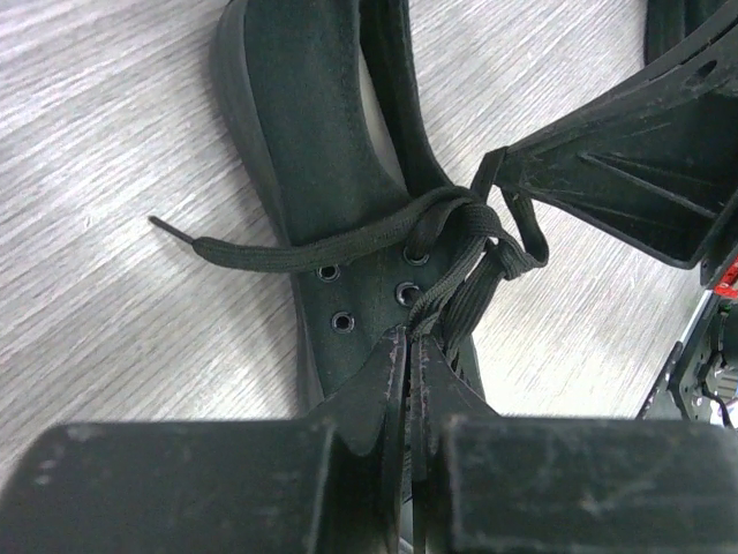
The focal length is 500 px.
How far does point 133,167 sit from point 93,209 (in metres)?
0.019

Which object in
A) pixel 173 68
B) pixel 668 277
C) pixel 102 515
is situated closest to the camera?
pixel 102 515

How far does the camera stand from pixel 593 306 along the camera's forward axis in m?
0.344

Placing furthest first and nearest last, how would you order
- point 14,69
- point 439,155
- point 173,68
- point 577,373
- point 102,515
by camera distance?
point 577,373 > point 439,155 > point 173,68 > point 14,69 > point 102,515

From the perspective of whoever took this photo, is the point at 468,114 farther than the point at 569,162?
Yes

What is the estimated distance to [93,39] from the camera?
0.553ft

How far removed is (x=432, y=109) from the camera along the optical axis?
0.250 meters

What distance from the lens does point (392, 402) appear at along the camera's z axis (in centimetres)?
8.8

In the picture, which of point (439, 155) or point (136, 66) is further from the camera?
point (439, 155)

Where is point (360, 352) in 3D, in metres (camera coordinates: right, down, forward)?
(-0.003, 0.027, 0.182)

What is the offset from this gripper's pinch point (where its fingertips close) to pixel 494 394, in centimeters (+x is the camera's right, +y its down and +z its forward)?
(6.4, 5.0, 13.9)

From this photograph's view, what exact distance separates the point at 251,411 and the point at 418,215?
10.5cm

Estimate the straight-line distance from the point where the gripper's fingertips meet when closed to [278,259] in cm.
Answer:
5.4

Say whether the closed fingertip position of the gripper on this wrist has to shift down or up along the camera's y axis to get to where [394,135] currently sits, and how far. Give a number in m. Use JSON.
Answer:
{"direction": "up", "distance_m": 0.069}

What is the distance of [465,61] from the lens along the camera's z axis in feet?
0.858

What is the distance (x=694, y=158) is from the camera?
0.489 feet

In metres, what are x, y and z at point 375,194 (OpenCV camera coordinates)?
(0.003, -0.028, 0.168)

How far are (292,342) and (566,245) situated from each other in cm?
20.2

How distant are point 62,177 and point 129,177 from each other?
1.9cm

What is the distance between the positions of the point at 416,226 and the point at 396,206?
0.011 meters

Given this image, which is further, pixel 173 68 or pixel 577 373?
pixel 577 373

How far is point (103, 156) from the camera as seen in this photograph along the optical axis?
0.172 meters

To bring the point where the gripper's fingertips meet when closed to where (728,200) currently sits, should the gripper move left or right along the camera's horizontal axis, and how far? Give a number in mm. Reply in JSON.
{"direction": "right", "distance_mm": 99}

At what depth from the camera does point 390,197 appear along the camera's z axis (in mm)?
170

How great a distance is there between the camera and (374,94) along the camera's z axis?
0.170 m

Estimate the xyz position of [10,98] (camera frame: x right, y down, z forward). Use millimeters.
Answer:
(-106, -53, 158)

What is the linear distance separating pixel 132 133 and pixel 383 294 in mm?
102
